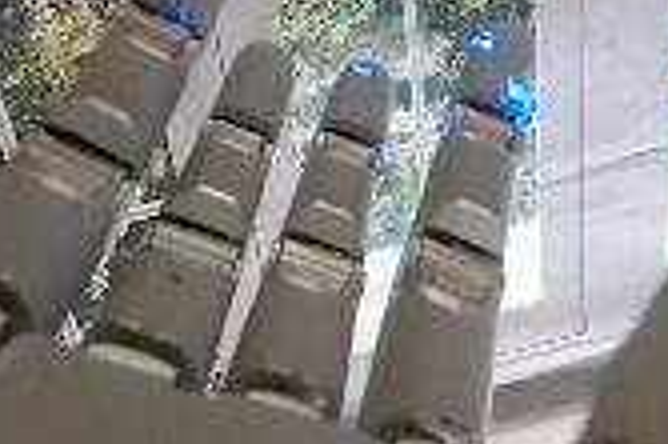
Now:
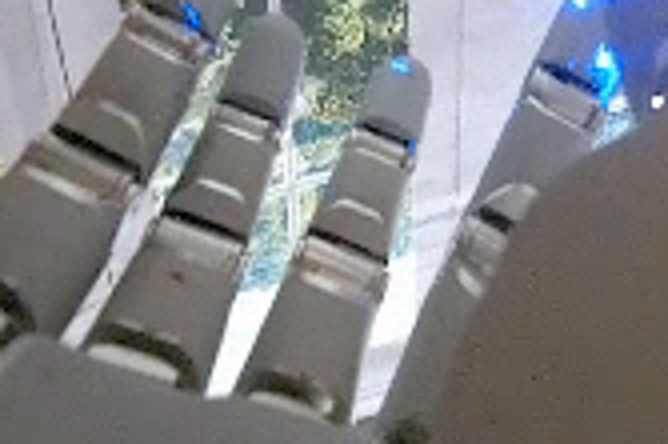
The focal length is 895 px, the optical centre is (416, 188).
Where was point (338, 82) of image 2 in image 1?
[464, 39]
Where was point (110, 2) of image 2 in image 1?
out of view
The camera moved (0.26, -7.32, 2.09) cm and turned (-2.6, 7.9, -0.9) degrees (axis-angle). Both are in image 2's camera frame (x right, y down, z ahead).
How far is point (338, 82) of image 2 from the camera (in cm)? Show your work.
Match in image 1: (464, 39)
Lens distortion: small, but non-square pixels can throw off triangulation
Depth by eye: about 75.0 cm
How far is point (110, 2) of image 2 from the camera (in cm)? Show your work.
Match in image 1: out of view, so can't triangulate
Depth by eye: about 63.8 cm
